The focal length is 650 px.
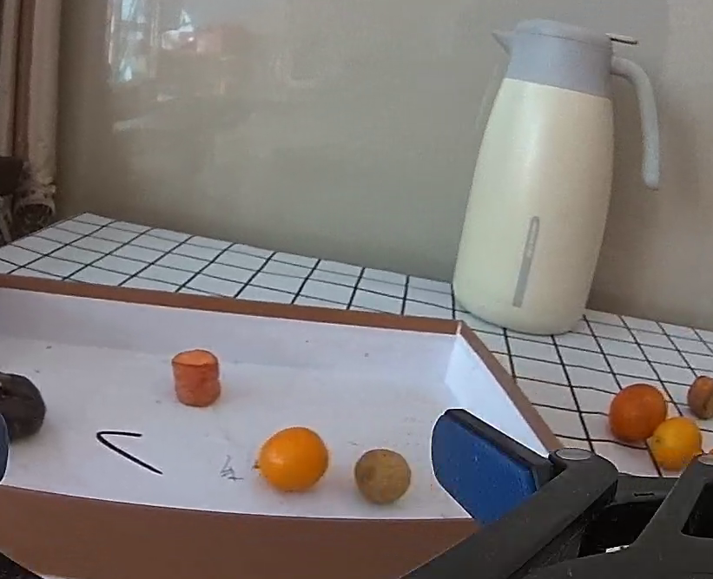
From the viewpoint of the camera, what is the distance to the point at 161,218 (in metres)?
0.74

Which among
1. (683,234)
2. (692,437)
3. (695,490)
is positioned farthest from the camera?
(683,234)

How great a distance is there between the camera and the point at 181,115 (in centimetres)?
69.9

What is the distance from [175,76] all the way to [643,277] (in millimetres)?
572

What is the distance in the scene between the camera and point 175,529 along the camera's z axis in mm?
220

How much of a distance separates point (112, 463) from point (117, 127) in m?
0.52

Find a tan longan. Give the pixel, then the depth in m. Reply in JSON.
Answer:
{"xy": [381, 475], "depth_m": 0.307}

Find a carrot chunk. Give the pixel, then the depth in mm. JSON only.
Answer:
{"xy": [197, 377], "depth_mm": 362}

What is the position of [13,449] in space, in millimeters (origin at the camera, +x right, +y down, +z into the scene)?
(-169, 84, 289)

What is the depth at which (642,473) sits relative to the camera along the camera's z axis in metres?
0.38

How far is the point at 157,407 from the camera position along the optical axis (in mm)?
357

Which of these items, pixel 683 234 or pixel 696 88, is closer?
pixel 696 88

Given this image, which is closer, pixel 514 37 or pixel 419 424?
pixel 419 424

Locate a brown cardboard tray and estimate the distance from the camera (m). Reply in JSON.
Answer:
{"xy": [223, 544], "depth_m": 0.226}

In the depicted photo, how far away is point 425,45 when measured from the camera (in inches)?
25.41

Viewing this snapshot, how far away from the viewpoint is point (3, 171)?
0.64m

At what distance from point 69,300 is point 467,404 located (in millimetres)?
269

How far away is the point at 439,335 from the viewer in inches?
17.63

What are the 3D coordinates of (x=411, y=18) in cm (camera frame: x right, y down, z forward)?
(6.6, -27.9, 63.9)

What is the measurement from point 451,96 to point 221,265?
294 mm

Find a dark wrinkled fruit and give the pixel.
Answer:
(6, 403)
